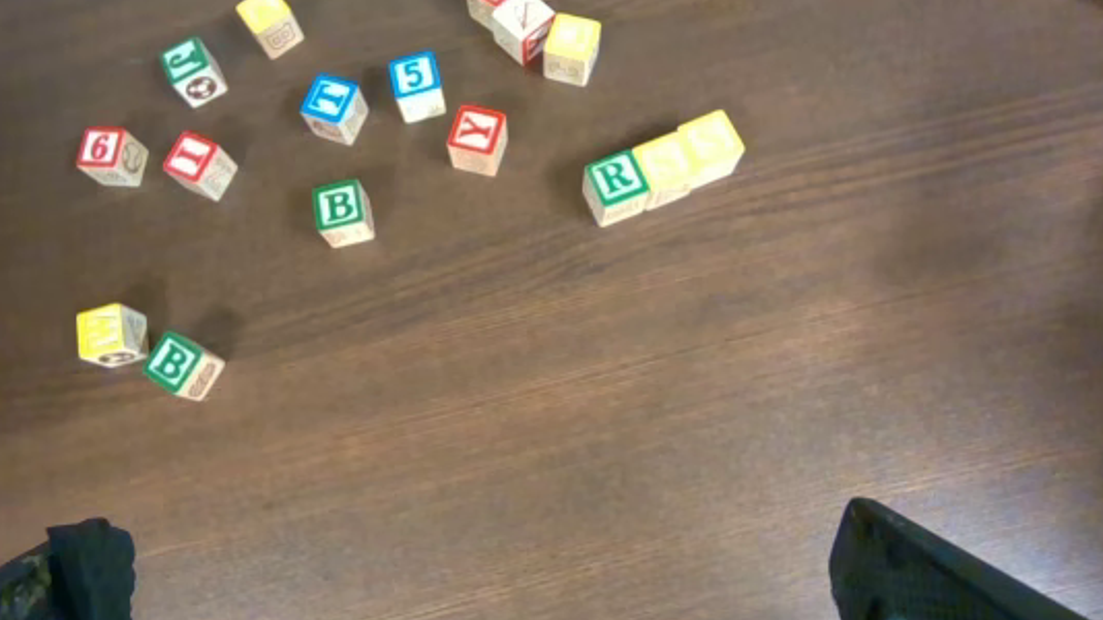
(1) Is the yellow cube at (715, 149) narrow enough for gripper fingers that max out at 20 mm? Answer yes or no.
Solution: No.
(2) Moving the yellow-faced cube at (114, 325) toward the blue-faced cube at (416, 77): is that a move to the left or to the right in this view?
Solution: Right.
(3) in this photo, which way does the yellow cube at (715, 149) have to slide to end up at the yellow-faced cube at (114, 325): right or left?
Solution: Left.
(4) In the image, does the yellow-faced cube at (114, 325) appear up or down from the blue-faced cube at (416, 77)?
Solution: Down.
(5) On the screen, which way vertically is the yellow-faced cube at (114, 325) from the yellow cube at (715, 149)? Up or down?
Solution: Down.
